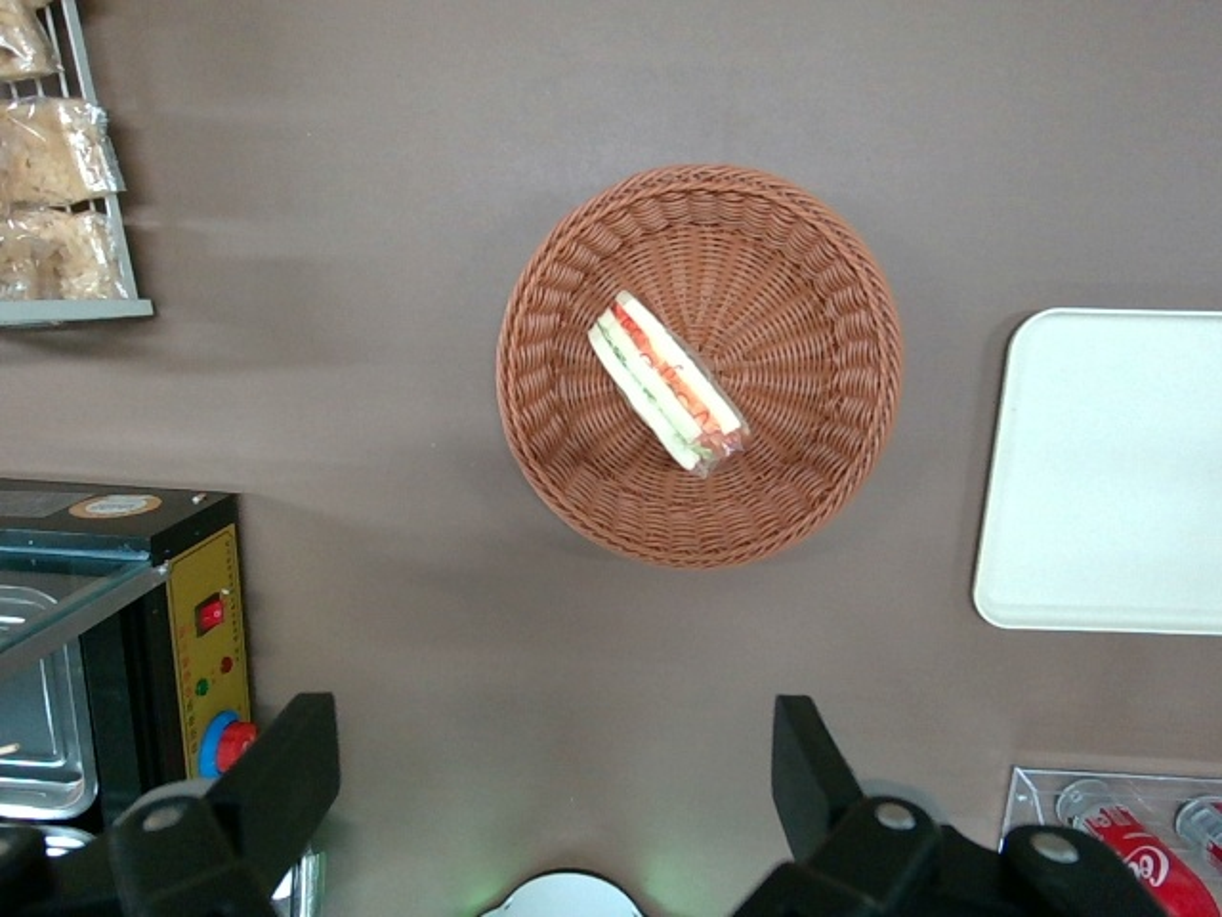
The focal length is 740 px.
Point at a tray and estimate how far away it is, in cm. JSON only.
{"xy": [1100, 539], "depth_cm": 61.0}
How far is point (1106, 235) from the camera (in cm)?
55.5
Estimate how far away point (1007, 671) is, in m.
0.642
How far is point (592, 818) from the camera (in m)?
0.692
